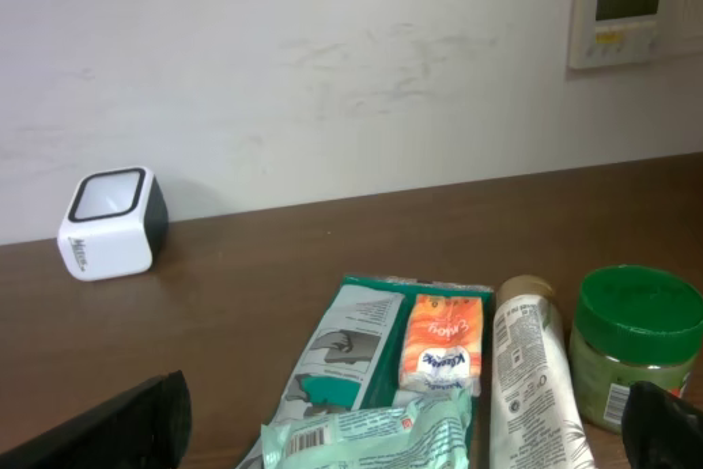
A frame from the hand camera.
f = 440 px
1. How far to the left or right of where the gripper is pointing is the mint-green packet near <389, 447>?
left 4 millimetres
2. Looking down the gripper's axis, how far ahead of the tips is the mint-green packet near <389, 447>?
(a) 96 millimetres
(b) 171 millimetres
(a) 96 millimetres
